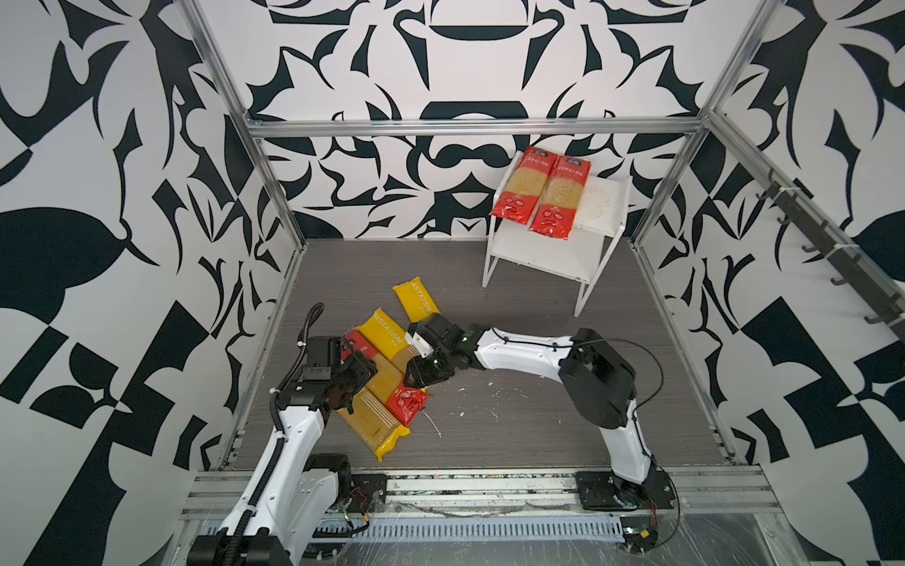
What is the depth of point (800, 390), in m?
0.70
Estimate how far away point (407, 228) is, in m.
1.25
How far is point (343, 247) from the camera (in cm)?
128.5
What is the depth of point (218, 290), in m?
0.87
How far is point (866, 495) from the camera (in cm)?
58.6
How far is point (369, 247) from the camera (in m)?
1.25
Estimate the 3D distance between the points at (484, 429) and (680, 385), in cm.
53.3
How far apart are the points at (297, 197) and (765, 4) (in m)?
1.27
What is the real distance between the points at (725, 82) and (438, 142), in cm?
72.2
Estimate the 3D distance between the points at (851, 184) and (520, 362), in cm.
64.5
